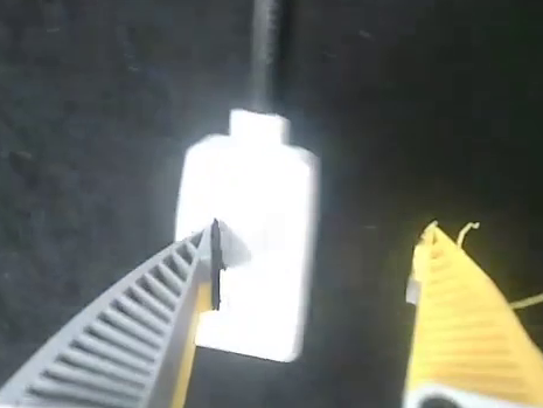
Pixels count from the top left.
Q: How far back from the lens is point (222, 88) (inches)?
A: Roughly 5.3 inches from the viewpoint.
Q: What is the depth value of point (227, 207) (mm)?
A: Around 121 millimetres.
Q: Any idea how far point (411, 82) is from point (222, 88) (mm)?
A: Straight line: 48 millimetres.
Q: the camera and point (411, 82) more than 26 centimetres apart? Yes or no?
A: no
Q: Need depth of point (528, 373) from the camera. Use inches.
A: Point (528, 373) sits about 3.3 inches away.
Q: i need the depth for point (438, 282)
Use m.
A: Looks like 0.107 metres.
